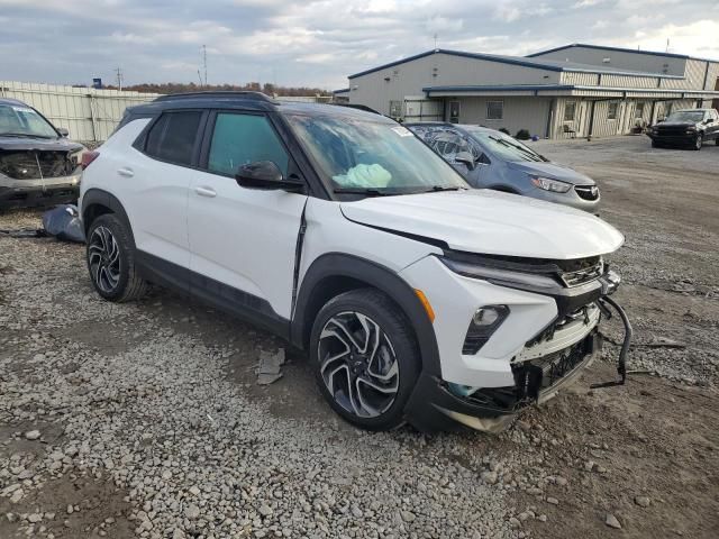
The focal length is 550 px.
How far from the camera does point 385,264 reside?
2861 millimetres

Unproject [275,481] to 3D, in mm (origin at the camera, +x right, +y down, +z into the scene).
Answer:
(-425, 1074, 2797)

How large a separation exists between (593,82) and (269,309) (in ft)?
121

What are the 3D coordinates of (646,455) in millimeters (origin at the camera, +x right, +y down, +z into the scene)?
(1626, 1053, 3123)

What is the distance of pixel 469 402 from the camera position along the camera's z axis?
275 centimetres

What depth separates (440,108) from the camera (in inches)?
1492

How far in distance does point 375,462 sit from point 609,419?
1557mm

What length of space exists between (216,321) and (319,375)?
174 centimetres

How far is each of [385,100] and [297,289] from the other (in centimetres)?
3996

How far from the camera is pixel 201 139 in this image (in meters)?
4.08

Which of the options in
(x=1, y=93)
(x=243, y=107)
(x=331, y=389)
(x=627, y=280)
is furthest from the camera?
(x=1, y=93)

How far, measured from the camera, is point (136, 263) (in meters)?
4.68

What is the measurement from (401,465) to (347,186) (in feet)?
5.33

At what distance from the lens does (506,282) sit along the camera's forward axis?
2602 millimetres

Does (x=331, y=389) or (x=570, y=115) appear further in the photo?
(x=570, y=115)

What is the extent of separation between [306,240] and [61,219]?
18.1ft

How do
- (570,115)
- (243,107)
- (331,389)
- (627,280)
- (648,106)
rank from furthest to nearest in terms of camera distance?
1. (648,106)
2. (570,115)
3. (627,280)
4. (243,107)
5. (331,389)

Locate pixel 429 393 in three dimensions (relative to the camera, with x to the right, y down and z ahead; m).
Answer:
(0.35, 0.62, 2.75)

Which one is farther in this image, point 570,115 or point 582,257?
point 570,115

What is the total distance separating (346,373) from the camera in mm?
3184

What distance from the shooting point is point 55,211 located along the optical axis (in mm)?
7562

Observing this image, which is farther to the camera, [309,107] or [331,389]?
[309,107]

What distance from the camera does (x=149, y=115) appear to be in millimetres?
4680
